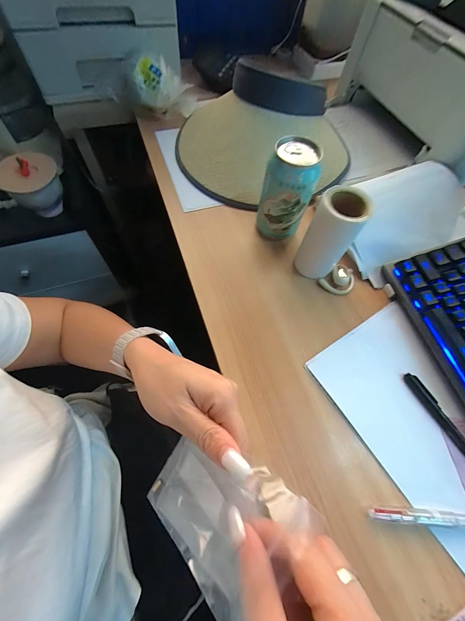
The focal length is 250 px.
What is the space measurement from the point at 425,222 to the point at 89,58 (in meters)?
0.618

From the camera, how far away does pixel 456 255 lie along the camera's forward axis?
1.008 feet

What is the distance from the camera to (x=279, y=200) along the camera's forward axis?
310mm

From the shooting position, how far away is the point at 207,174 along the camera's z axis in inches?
15.89

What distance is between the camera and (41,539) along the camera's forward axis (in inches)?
7.29

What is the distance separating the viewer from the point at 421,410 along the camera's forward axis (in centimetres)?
27.4

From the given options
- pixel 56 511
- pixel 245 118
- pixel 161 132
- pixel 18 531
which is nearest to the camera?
pixel 18 531

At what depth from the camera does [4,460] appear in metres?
0.183

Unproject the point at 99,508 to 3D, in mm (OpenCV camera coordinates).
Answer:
(-139, 207, 261)

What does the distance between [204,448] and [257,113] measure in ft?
1.424

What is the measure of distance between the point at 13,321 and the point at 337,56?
808 millimetres

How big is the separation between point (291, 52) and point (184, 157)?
52.1 cm

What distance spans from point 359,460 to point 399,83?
0.604 m

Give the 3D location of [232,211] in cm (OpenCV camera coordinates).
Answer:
(0.0, -15.7, 39.7)

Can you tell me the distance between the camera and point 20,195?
486 millimetres

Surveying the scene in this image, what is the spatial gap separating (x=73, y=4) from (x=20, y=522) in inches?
26.30

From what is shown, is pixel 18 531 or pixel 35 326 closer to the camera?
pixel 18 531

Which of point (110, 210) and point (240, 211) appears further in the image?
point (110, 210)

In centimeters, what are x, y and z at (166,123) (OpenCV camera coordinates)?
(-12.9, -36.2, 48.4)

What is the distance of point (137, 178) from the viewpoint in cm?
61.2

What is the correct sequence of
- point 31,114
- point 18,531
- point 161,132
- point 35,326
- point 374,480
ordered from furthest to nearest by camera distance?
point 31,114
point 161,132
point 35,326
point 374,480
point 18,531

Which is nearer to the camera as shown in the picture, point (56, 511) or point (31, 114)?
point (56, 511)

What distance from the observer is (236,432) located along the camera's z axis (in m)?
0.168
